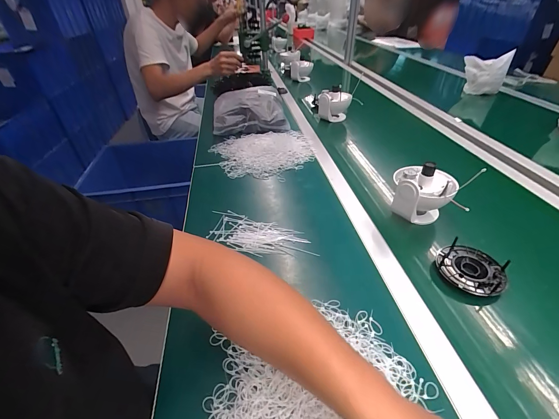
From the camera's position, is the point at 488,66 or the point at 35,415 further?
the point at 488,66

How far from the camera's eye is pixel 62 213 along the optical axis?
0.713ft

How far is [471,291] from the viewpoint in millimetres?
430

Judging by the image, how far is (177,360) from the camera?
35.1cm

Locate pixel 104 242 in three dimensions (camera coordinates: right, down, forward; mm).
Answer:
(-149, 28, 234)

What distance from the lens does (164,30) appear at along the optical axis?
44.12 inches

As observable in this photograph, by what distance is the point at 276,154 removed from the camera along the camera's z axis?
795 mm

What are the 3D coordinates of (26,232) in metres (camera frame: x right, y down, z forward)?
(-0.177, 0.016, 0.194)

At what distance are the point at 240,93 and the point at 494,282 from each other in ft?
3.022

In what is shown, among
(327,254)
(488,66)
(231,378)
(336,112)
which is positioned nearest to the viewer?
(231,378)

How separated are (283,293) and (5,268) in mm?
219

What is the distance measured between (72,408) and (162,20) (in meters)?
1.345

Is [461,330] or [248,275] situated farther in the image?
[461,330]

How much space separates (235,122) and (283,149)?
22.9cm

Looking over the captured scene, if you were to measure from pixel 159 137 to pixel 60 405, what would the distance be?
4.656 feet

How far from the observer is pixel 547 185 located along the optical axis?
67.0 cm

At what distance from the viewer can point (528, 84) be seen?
1.268 m

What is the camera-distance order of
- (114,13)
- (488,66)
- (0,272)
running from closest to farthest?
(0,272)
(488,66)
(114,13)

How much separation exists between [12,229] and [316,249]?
0.423 meters

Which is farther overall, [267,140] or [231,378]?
[267,140]

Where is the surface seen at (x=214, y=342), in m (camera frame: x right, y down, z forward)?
(-0.092, 0.188, 0.392)

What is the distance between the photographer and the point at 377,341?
1.237 feet

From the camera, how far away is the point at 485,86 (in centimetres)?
115.2
